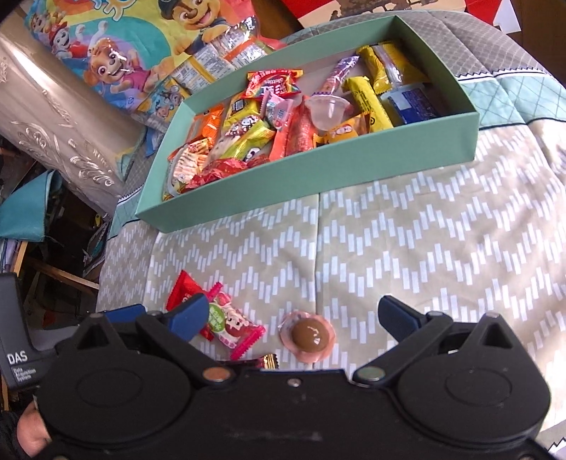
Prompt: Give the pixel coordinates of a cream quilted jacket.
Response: Not found

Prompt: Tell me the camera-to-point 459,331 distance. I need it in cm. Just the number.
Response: 7.3

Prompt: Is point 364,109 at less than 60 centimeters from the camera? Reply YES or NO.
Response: YES

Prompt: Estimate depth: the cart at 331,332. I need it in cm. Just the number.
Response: No cart visible

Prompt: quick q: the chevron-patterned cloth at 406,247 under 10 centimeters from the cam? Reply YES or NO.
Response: NO

